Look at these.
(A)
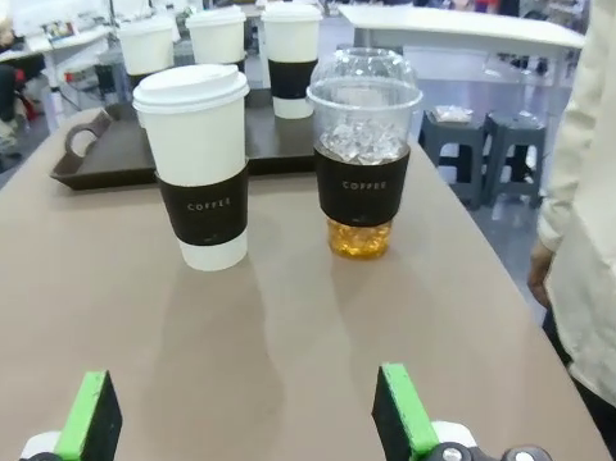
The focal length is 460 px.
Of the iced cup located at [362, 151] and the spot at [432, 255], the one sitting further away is the spot at [432, 255].
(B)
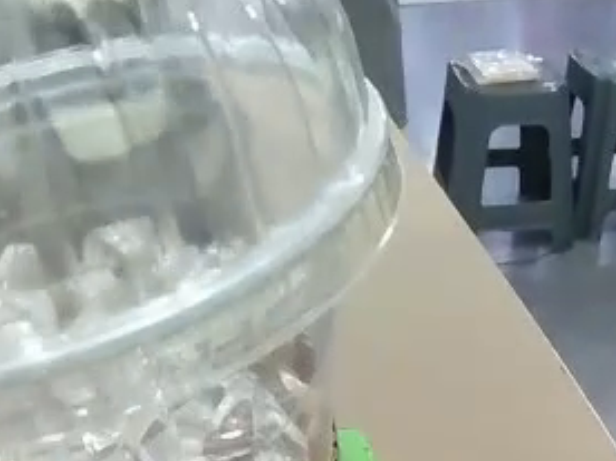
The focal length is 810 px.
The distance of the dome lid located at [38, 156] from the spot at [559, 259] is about 191.3 centimeters.
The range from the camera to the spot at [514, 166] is 208.2 centimeters.
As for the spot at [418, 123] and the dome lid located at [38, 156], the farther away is the spot at [418, 123].
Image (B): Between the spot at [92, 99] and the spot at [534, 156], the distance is 205.0 centimeters.
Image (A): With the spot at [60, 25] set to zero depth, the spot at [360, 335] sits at -163.4 centimeters.
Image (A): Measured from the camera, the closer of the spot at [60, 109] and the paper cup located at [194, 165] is the paper cup located at [194, 165].
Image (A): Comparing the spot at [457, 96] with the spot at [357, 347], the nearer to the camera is the spot at [357, 347].
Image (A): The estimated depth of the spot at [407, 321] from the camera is 34.8 centimeters.
